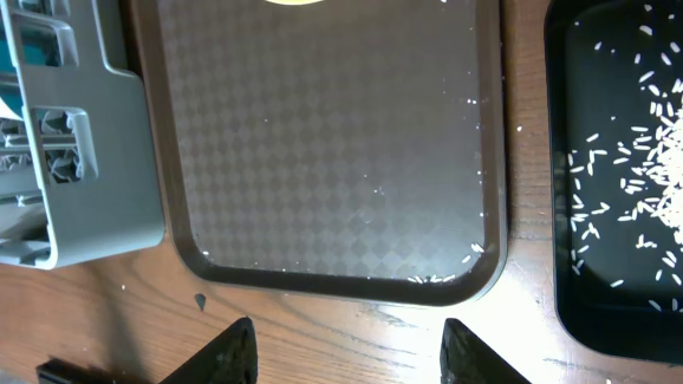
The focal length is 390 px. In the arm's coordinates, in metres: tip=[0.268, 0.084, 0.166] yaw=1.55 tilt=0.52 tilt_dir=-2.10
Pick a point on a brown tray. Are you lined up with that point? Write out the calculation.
Brown tray: at (325, 101)
Spot straight below the gripper: (467, 221)
Offset right in the image: about -0.105 m
Offset up in the image: about 0.079 m
Image right, in the arm's axes = (cos(yaw), sin(yaw)) = (cos(1.55), sin(1.55)) = (0.021, 1.000)
Image up, in the arm's axes = (-sin(yaw), cos(yaw)) = (-1.000, 0.021)
Move = offset right * image right + offset up * image up = -0.105 * (0.021, 1.000) + 0.079 * (-1.000, 0.021) = (-0.081, -0.103) m
Target = tip + move = (0.268, 0.084) + (-0.081, -0.103) = (0.187, -0.019) m
Length of the move = sqrt((-0.081)^2 + (-0.103)^2) = 0.131 m
Lined up (within 0.02 m)? 0.131 >= 0.02, so no
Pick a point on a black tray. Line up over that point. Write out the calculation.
Black tray: at (611, 319)
Spot straight below the gripper: (467, 221)
Offset right in the image: about 0.084 m
Offset up in the image: about -0.048 m
Image right, in the arm's axes = (cos(yaw), sin(yaw)) = (cos(1.55), sin(1.55)) = (0.021, 1.000)
Image up, in the arm's axes = (-sin(yaw), cos(yaw)) = (-1.000, 0.021)
Move = offset right * image right + offset up * image up = 0.084 * (0.021, 1.000) + (-0.048) * (-1.000, 0.021) = (0.050, 0.083) m
Target = tip + move = (0.268, 0.084) + (0.050, 0.083) = (0.318, 0.167) m
Length of the move = sqrt(0.050^2 + 0.083^2) = 0.097 m
Lined up before the move (within 0.02 m)? 0.097 >= 0.02, so no
